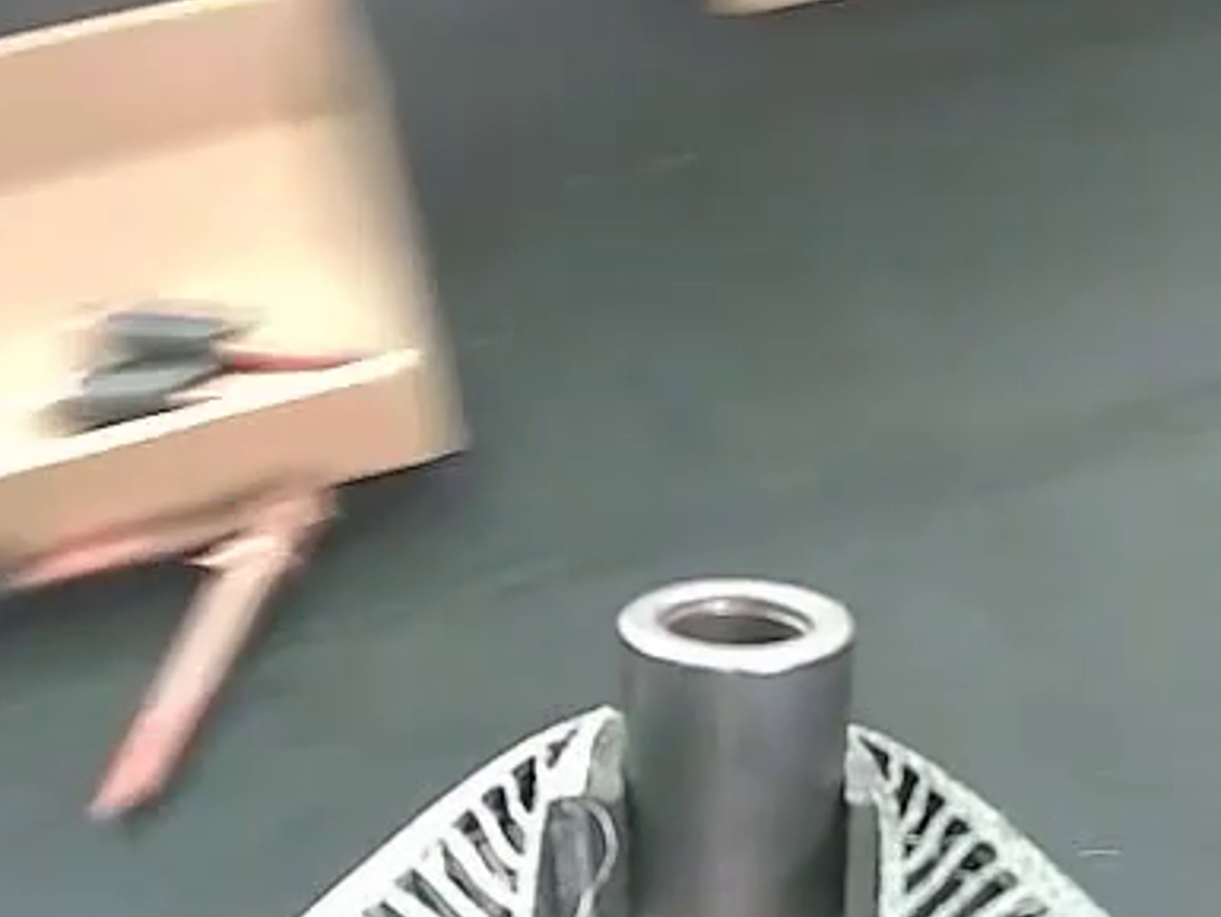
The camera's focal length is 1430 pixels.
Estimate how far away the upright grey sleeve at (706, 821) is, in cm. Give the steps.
Actual size ≈ 1.9 cm
Opposite edges: (624, 820), (849, 823)
Apparent size = √((849 - 624)² + (823 - 820)²) = 225 px
Depth = focal length · actual size / apparent size = 1430 · 1.9 / 225 = 12.1 cm
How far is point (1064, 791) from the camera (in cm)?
33.3
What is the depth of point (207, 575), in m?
0.37
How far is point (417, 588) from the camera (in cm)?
36.4
